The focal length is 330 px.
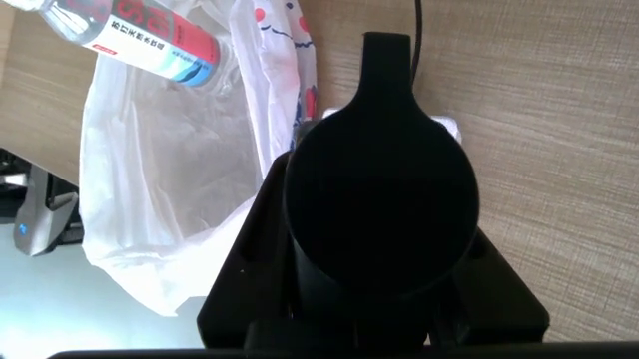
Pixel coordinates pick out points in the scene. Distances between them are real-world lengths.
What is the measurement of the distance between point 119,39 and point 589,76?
1.119 feet

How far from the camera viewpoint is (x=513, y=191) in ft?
0.810

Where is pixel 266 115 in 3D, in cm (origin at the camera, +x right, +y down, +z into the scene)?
(-4.3, -5.2, 27.7)

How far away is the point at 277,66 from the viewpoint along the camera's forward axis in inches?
10.74

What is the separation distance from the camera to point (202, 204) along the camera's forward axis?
1.227 feet

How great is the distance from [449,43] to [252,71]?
16.7 cm

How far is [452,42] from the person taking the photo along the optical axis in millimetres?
265

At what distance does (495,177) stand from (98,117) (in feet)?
1.244

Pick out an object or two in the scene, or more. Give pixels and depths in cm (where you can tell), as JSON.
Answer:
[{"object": "can", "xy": [379, 199]}, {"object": "bag", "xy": [170, 189], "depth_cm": 37.9}]

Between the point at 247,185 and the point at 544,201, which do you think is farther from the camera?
the point at 247,185

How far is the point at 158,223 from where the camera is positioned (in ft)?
1.211

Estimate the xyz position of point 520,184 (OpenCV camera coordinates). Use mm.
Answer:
(157, 7, 245)

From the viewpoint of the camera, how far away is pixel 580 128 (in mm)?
230

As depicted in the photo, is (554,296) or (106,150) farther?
(106,150)

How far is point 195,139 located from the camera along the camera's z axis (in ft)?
1.243

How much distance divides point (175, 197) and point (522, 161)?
35.3 cm

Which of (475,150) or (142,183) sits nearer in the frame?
(475,150)

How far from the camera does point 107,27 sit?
0.223 meters
